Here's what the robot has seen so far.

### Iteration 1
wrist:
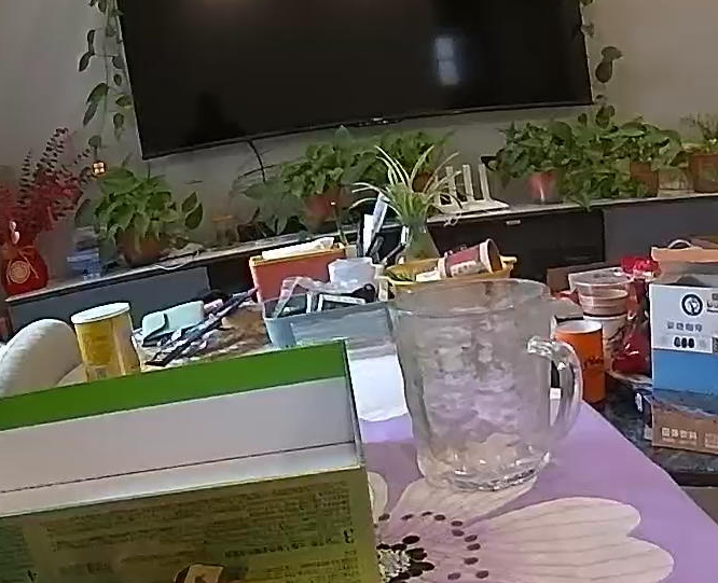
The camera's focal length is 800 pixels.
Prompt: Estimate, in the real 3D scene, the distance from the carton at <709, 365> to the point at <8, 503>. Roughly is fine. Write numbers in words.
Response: twenty-eight inches

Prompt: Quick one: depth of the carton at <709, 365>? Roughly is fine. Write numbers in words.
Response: thirty-two inches

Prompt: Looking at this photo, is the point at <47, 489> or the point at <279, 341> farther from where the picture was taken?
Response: the point at <279, 341>


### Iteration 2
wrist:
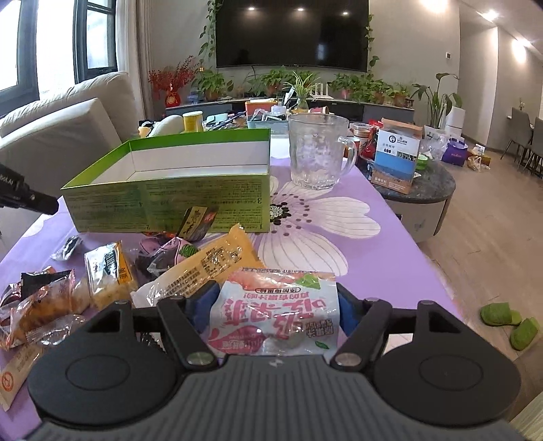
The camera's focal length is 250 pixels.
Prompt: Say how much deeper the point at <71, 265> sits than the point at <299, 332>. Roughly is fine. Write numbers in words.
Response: five inches

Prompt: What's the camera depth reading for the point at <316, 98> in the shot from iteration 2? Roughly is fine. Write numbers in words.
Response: ninety inches

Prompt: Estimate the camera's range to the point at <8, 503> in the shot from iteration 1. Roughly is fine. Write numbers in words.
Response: nineteen inches


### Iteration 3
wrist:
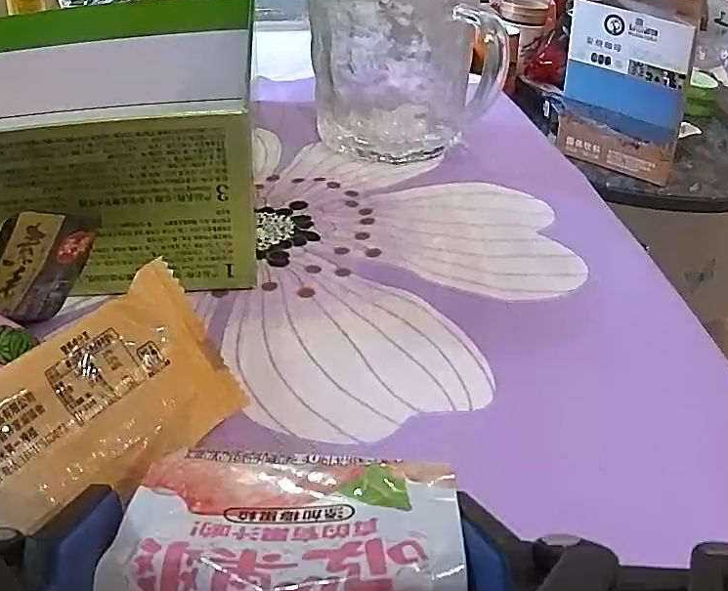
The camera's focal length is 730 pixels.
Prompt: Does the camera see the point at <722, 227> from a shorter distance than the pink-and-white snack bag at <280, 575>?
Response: nope

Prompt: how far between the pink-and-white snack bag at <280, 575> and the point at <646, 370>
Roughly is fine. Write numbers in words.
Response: seven inches

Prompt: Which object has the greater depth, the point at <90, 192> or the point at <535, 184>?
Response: the point at <535, 184>


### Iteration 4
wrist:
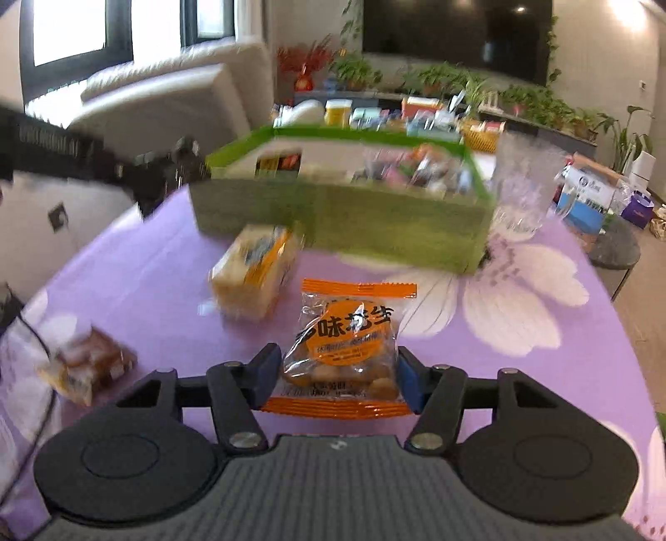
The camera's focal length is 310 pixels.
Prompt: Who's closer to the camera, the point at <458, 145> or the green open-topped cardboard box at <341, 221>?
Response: the green open-topped cardboard box at <341, 221>

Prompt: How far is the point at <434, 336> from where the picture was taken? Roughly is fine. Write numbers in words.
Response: eight inches

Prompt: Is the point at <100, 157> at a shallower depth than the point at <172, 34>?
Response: yep

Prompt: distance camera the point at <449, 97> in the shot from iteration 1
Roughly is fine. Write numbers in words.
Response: one hundred eight inches

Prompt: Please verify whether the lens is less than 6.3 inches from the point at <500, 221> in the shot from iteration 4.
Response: nope

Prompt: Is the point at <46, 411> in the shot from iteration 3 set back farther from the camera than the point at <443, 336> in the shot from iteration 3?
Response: nope

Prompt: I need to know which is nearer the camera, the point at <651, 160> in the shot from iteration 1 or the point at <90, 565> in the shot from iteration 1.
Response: the point at <90, 565> in the shot from iteration 1

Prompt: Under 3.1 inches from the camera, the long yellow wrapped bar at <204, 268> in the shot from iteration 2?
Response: nope

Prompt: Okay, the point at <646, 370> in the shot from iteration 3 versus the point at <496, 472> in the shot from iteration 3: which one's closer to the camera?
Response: the point at <496, 472> in the shot from iteration 3

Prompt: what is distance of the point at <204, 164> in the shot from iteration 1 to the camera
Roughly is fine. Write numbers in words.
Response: one hundred five inches

